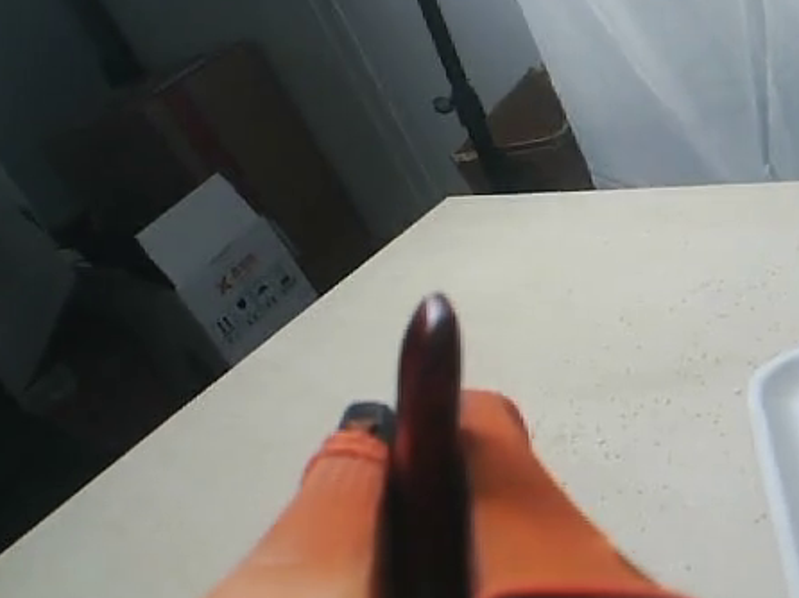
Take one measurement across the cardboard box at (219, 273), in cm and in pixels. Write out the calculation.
Actual span ≈ 20.3 cm
Endpoints: (183, 300), (275, 232)
Apparent span = √((275 - 183)² + (300 - 232)²) = 114 px
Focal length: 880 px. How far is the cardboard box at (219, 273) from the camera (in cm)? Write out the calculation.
Distance = focal length × actual span / apparent span = 880 × 20.3 / 114 = 156.7 cm
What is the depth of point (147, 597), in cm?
50.8
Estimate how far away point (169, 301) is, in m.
1.471
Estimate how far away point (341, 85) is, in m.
1.693
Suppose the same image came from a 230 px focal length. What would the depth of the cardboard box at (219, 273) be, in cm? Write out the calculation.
Distance = focal length × actual span / apparent span = 230 × 20.3 / 114 = 41.0 cm
